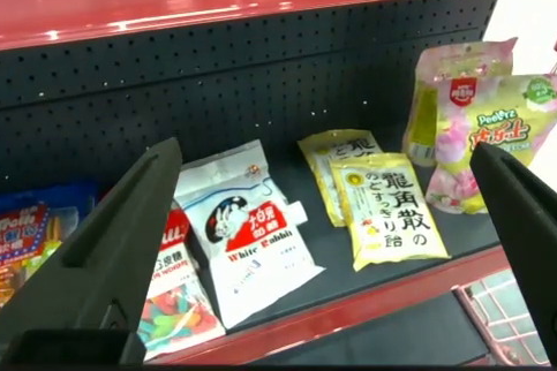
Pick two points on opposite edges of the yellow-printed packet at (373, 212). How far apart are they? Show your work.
True size ~ 12.5 cm
Edge pixels: (345, 219), (425, 202)
Size in pixels = sqrt((425 - 345)**2 + (219 - 202)**2) = 82 px
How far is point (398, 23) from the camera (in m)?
0.590
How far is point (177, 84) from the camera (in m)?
0.531
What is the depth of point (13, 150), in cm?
50.9
